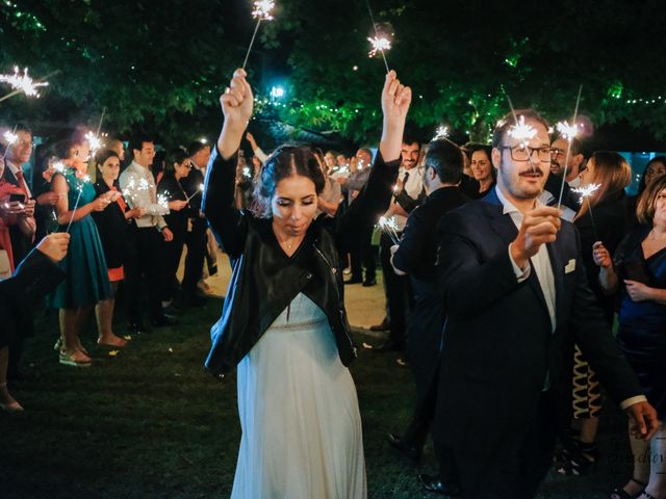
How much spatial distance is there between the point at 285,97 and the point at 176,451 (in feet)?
44.9

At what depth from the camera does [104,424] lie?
5.86 meters

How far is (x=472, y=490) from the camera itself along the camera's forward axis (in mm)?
3141

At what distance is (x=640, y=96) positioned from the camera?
13258mm

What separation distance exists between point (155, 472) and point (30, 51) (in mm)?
8611

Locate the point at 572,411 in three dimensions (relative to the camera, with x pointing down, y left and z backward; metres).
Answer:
(1.31, -1.93, -5.30)

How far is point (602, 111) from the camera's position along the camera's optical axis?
13.9 m

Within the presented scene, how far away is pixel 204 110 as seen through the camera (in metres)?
18.4

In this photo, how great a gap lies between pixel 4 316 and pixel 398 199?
534 centimetres

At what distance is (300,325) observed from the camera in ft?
10.6

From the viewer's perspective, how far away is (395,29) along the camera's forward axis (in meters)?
13.6

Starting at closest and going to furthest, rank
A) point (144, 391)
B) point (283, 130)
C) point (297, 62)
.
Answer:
point (144, 391) < point (297, 62) < point (283, 130)

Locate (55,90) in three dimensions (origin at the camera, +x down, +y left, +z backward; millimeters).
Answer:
(-3146, 5498, -13039)

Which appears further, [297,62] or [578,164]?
[297,62]

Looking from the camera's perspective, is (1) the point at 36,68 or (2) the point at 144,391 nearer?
(2) the point at 144,391

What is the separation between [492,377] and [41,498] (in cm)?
338

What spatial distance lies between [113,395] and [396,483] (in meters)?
3.17

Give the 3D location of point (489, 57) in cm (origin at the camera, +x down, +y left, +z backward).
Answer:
(-385, -314, -1320)

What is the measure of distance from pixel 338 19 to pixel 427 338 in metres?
11.3

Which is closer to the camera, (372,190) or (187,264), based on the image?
(372,190)

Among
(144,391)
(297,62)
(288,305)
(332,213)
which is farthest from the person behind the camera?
(297,62)

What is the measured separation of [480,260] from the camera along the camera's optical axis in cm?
307

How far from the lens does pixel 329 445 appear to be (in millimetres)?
3199
